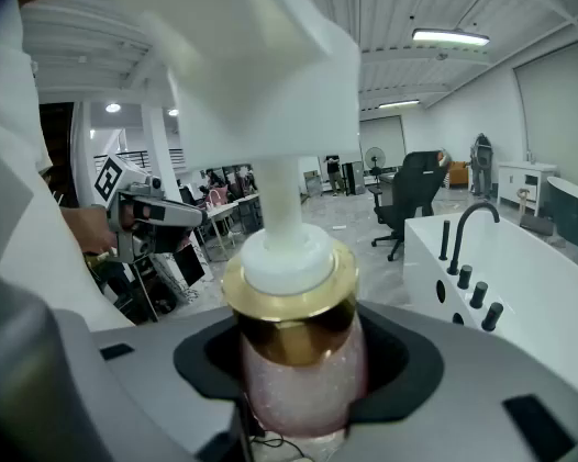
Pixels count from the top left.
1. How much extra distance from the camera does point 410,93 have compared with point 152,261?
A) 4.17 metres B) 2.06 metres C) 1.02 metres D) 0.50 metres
C)
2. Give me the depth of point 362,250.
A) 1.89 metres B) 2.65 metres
A)
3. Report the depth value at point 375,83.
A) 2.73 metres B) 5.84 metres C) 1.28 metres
A)
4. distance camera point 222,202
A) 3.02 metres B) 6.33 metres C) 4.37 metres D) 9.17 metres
A)
